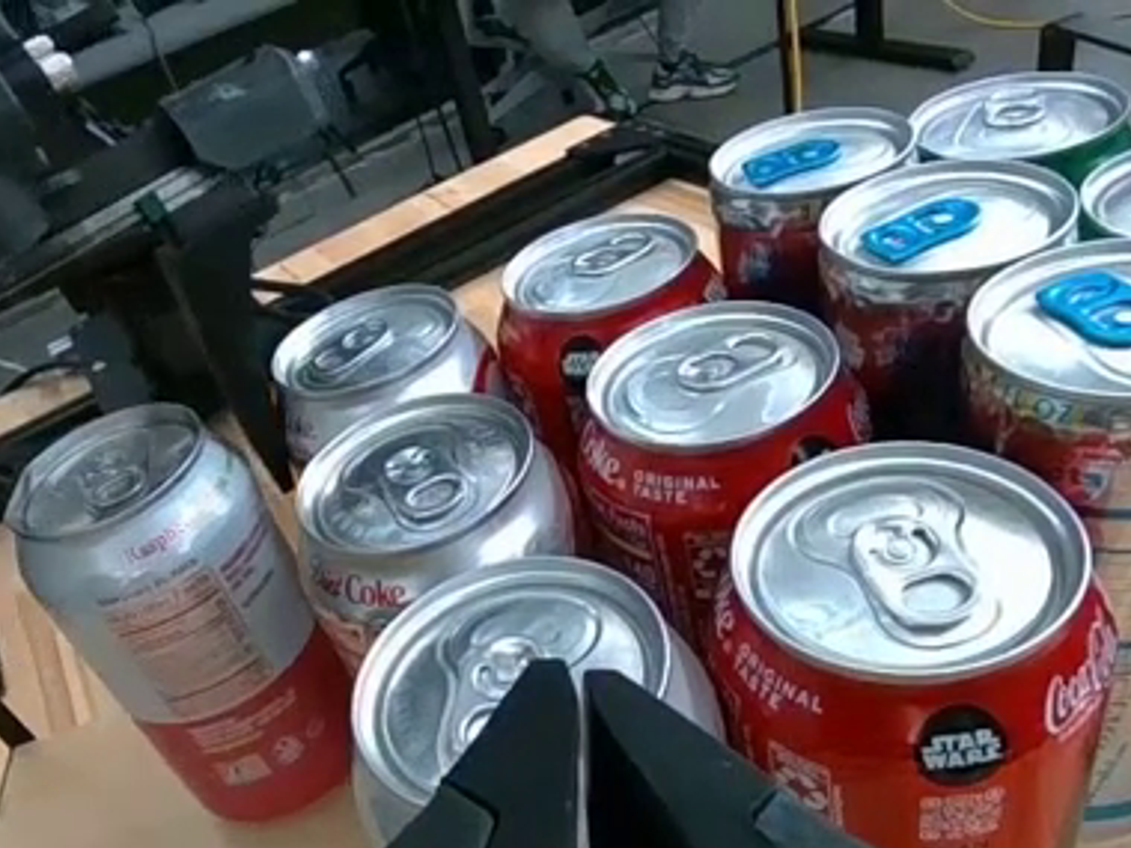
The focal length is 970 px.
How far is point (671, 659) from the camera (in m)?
0.155
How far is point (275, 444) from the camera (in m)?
0.265
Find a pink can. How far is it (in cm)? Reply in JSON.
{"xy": [180, 608], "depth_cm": 23.4}
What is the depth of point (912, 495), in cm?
16.5
